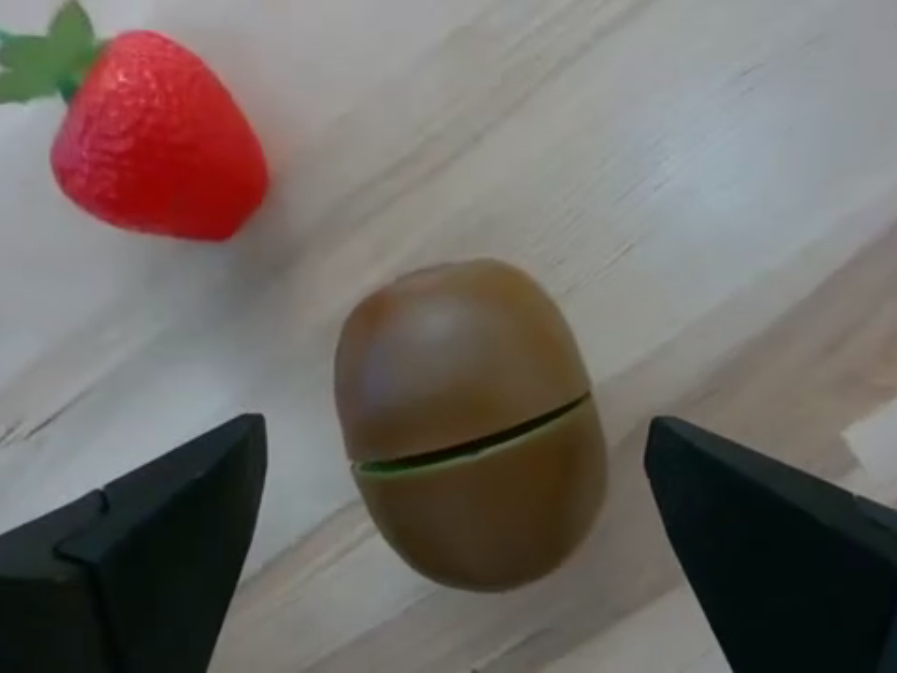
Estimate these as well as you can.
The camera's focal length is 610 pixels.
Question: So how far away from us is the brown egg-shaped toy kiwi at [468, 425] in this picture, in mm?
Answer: Approx. 107 millimetres

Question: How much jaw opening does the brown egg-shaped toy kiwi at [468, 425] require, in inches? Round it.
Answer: Approx. 2 inches

